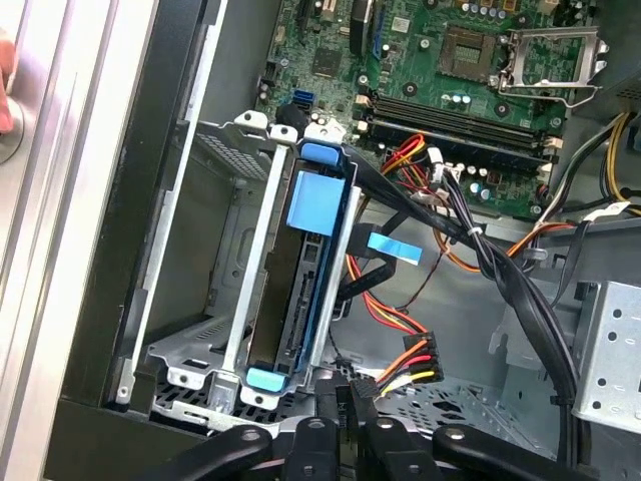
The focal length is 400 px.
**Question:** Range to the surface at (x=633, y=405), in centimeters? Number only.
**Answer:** 16.7

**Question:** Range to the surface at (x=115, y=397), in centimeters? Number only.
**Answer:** 17.3

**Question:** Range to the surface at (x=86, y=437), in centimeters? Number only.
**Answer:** 16.7

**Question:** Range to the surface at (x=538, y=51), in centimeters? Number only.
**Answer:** 31.6

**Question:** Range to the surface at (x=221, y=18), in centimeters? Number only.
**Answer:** 17.6

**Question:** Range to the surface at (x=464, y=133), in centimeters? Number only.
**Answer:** 31.0

